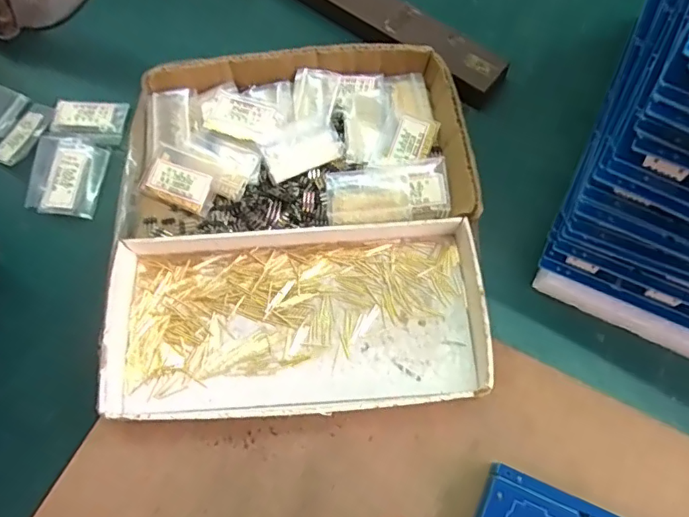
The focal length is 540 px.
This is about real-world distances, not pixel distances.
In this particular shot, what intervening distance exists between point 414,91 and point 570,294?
152 mm

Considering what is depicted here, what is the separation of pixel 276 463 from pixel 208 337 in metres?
0.074

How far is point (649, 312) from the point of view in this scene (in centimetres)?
27.2

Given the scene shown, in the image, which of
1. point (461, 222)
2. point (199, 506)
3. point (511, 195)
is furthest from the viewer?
point (511, 195)

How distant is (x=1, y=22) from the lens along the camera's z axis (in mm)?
348

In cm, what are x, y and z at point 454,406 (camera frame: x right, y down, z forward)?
(5.6, 7.5, 27.0)

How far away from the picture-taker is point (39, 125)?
337mm

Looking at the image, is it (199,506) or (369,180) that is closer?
(199,506)

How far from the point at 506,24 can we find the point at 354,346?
244 millimetres

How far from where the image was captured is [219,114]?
1.049ft

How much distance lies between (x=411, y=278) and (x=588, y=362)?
0.101 metres

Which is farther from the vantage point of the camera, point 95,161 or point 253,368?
point 95,161

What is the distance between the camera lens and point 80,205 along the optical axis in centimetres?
32.1

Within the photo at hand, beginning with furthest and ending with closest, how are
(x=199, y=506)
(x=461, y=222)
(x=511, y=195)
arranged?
(x=511, y=195) → (x=461, y=222) → (x=199, y=506)

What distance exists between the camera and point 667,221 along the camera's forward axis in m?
0.229

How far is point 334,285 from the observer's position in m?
0.292

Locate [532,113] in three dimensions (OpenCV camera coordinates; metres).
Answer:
(0.118, -0.091, 0.335)

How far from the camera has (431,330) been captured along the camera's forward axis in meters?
0.282

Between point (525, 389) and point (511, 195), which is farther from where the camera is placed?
point (511, 195)

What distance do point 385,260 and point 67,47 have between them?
29.3cm

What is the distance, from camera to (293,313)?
287mm

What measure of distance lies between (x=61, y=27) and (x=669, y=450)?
46.2 cm

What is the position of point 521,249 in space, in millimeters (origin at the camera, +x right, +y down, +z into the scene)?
(100, -5, 303)
